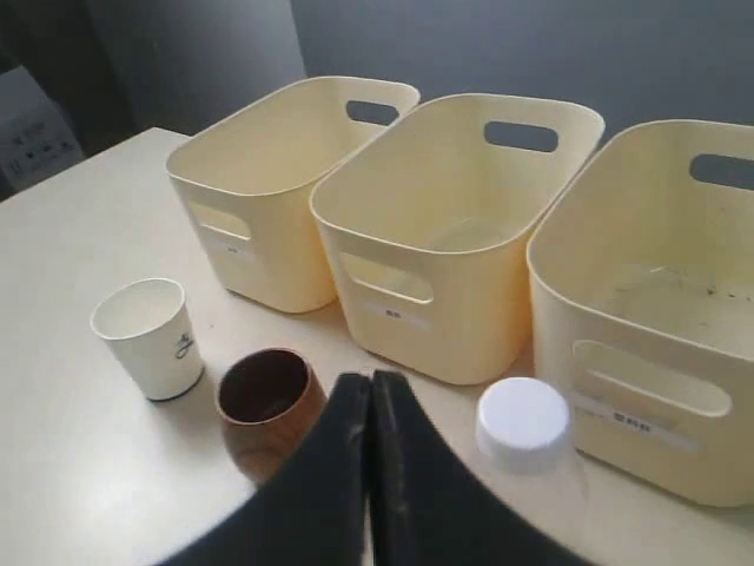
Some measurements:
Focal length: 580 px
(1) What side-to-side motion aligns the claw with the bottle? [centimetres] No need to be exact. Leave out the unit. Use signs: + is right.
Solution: 7
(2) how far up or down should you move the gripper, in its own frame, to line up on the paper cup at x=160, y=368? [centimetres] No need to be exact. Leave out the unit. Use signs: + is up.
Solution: -18
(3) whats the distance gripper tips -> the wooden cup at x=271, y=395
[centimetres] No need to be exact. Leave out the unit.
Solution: 33
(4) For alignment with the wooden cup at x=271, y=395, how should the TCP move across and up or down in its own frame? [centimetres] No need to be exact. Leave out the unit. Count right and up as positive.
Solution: [-7, -18]
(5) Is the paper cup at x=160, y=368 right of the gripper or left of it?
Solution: left
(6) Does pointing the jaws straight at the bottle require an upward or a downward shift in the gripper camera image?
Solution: down
